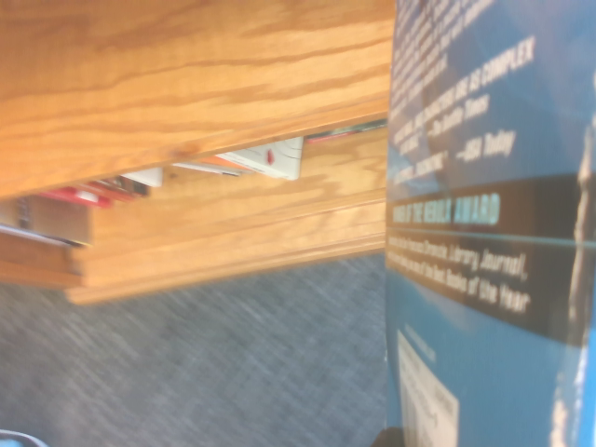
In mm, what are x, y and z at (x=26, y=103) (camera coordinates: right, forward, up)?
(-321, 670, 134)

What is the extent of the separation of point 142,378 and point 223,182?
40.2cm

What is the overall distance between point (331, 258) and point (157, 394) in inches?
16.17

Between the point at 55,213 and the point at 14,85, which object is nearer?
the point at 14,85

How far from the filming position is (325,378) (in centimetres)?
100.5

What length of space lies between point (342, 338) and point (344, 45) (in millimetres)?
570

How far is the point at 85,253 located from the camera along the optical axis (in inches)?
40.40

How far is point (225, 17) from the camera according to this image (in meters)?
0.641

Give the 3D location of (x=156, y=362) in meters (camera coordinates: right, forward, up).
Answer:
(-0.267, 1.067, -0.272)

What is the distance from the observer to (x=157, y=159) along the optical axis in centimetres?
62.8

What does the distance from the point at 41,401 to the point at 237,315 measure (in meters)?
0.419

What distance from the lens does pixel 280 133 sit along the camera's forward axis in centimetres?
60.7

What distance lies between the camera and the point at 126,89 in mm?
649

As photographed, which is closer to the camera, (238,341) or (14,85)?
(14,85)

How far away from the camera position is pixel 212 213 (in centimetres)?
99.4

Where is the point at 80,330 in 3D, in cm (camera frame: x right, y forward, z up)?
(-42.5, 110.6, -21.8)

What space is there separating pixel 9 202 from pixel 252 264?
390mm

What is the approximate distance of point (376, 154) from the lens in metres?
0.951

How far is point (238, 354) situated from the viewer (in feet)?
3.415

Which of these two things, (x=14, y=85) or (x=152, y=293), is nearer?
(x=14, y=85)

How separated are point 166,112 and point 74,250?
0.499 metres
